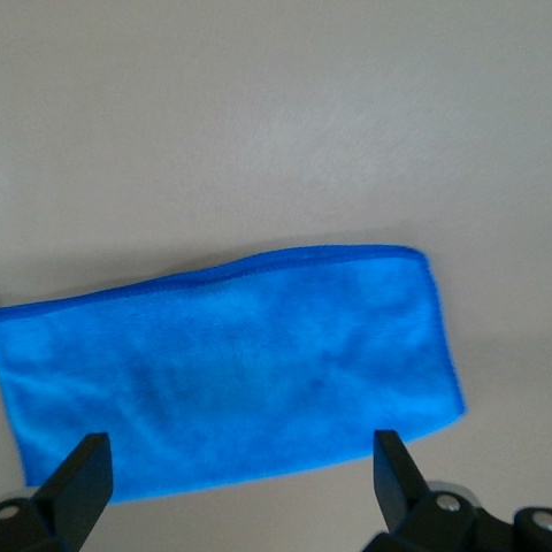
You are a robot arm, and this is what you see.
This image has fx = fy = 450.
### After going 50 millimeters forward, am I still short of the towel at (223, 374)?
yes

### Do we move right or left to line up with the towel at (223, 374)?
Left!

